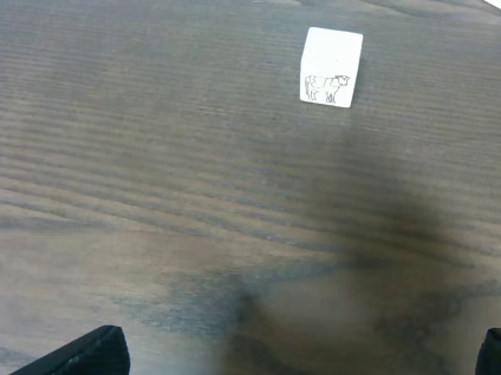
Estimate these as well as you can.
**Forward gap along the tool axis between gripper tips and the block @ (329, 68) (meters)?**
0.149

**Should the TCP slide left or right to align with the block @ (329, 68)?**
right

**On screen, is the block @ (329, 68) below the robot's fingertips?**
no

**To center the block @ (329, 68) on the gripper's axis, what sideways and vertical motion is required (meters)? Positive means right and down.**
(0.017, -0.051)

